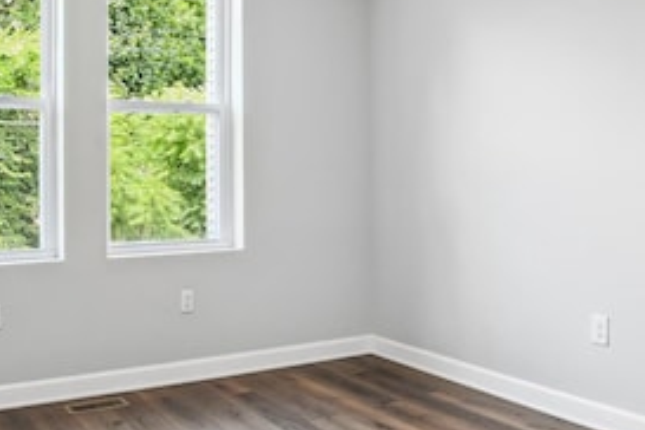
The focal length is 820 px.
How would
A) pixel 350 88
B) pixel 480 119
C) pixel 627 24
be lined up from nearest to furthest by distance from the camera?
pixel 627 24 → pixel 480 119 → pixel 350 88

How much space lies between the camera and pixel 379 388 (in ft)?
14.0

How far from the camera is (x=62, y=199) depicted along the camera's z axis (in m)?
4.00

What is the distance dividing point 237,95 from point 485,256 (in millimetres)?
1604

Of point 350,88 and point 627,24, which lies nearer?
point 627,24

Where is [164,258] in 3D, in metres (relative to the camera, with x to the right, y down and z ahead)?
(-0.84, 0.22, 4.32)

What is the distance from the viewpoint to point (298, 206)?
4.77m

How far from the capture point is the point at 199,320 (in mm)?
4455

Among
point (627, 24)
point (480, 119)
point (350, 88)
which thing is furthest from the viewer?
point (350, 88)

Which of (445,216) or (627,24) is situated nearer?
(627,24)

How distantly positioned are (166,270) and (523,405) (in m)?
1.89

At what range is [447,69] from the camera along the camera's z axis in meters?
4.35

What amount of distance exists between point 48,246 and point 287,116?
1.50m

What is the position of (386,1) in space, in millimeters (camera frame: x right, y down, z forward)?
(380, -1284, 4790)

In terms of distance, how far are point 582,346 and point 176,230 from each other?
215 cm

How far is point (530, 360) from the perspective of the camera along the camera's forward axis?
3.95 m

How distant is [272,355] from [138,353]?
2.59 ft

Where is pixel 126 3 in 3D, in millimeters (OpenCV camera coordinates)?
(-1052, -1134, 4243)

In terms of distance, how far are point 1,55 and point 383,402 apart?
2495 millimetres

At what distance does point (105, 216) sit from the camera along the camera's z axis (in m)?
4.12

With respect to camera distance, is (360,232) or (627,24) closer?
(627,24)

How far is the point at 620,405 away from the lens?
3547mm

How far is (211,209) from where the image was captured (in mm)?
4618
